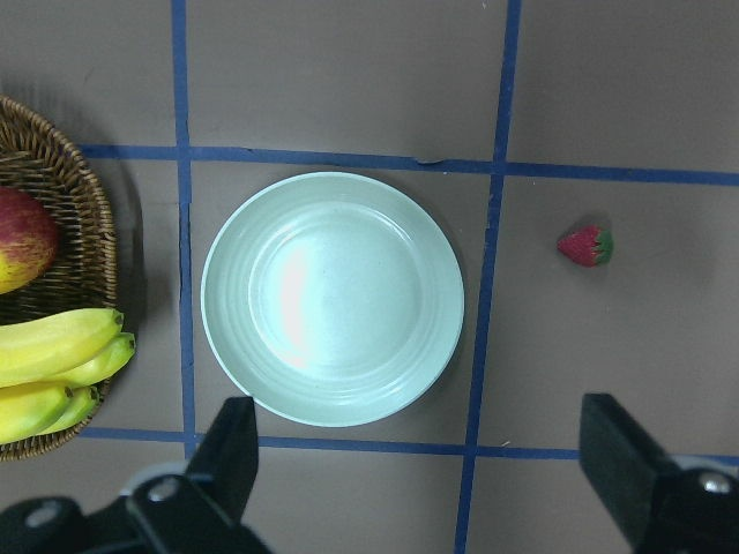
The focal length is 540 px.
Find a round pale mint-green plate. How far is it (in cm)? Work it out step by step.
Position in the image: (331, 293)
Endpoints: (240, 207), (424, 391)
Apparent size = sqrt((424 - 240)^2 + (391 - 207)^2) = 260 px
True size ≈ 19.8 cm
Distance = focal length * true size / apparent size = 540 * 19.8 / 260 = 41.1 cm
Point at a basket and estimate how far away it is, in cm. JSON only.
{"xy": [42, 164], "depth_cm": 40.0}
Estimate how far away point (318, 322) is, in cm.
42.8
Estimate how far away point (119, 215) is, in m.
0.42
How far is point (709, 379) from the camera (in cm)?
44.8
